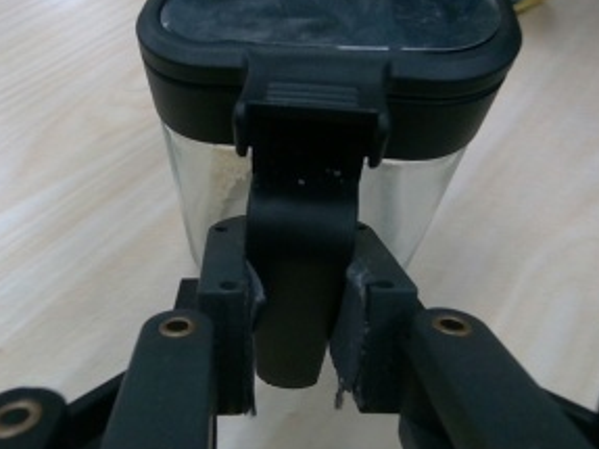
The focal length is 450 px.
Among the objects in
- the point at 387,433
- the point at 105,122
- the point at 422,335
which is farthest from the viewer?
the point at 105,122

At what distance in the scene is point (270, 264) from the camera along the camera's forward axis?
0.082 meters

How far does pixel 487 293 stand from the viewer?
0.512 feet

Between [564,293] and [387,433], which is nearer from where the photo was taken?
[387,433]

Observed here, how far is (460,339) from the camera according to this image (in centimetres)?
6.9

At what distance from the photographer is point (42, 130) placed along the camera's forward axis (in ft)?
0.629

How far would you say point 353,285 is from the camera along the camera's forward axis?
3.19 inches

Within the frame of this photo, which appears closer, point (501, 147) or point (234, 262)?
point (234, 262)

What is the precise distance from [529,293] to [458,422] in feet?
0.378

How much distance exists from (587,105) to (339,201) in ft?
0.632

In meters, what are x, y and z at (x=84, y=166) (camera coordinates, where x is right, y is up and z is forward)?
(-0.090, 0.024, 0.180)

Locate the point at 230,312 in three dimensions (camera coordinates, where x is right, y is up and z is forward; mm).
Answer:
(-11, -14, 73)

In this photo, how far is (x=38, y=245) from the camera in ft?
0.511

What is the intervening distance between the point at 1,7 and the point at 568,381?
1.099ft

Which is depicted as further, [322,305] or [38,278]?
[38,278]

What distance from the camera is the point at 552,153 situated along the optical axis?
19.8 cm

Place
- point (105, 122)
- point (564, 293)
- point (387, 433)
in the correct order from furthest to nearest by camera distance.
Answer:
point (105, 122) > point (564, 293) > point (387, 433)

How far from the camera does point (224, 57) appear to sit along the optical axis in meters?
0.082

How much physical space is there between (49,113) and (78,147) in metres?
0.030

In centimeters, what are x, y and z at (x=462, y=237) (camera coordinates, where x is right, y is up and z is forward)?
(5.7, -0.4, 16.9)

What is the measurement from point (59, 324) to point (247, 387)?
9.3 cm

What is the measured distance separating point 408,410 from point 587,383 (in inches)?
3.68

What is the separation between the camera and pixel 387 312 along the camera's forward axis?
7.6 cm
